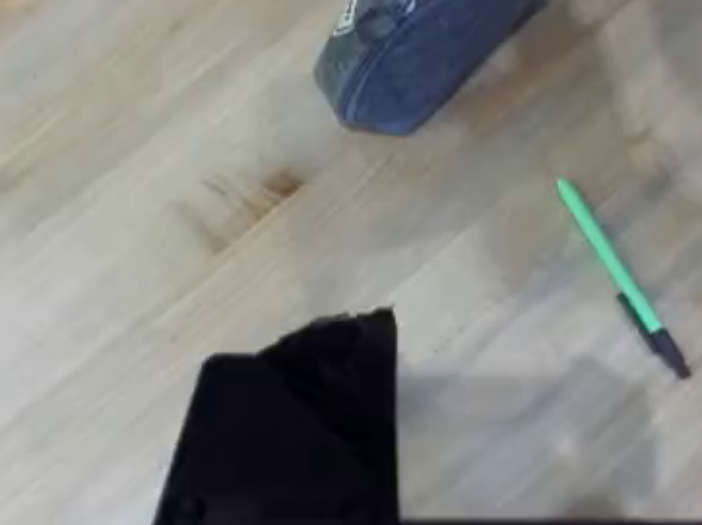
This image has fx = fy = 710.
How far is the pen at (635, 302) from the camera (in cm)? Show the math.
Real span ~ 14.4 cm
Edge pixels: (557, 181), (683, 376)
Apparent span = sqrt((683 - 557)**2 + (376 - 181)**2) = 232 px
Distance from the camera = focal length * real span / apparent span = 710 * 14.4 / 232 = 44.1 cm
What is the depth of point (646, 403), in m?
0.433
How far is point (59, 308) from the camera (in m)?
0.444
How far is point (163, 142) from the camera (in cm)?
46.6
